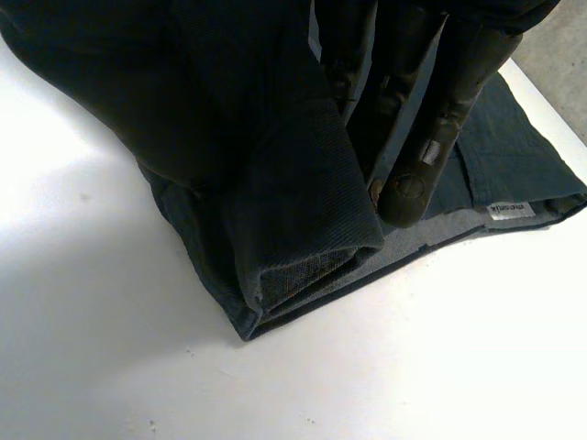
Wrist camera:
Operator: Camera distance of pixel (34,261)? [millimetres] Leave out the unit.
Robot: 216
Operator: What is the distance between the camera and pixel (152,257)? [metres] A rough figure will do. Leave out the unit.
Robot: 0.24
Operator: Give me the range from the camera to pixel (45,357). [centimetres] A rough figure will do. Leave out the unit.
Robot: 20
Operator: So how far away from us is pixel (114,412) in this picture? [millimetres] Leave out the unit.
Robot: 199
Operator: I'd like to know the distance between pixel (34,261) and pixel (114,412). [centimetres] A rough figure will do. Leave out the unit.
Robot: 10
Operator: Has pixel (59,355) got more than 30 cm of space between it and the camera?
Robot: no
